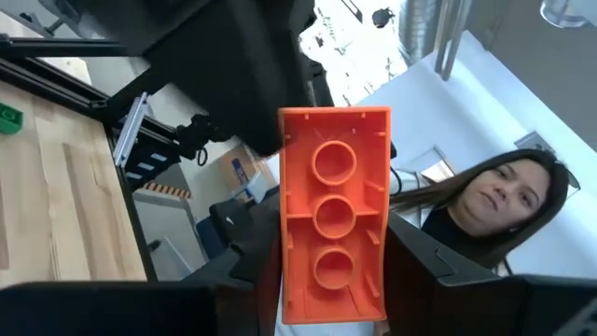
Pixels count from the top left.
how far between the spot at pixel column 191, row 128 and the spot at pixel column 533, row 137
[a] 1298cm
[b] 308cm
[c] 2663cm
[d] 633cm
b
The spot at pixel column 192, row 206 — depth?
[a] 71cm
[b] 450cm
[c] 131cm
[d] 243cm
d
How much more remote from the camera is the spot at pixel column 400, row 73 than the spot at pixel column 169, row 179?
[a] 105cm
[b] 152cm
a
Distance of the spot at pixel column 191, row 128 from the lens?
[a] 81cm
[b] 127cm
a
